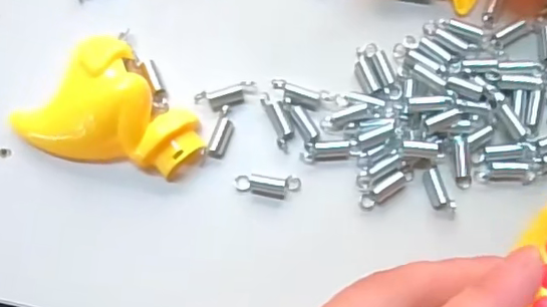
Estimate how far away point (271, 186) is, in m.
0.254
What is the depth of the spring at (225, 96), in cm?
26.4
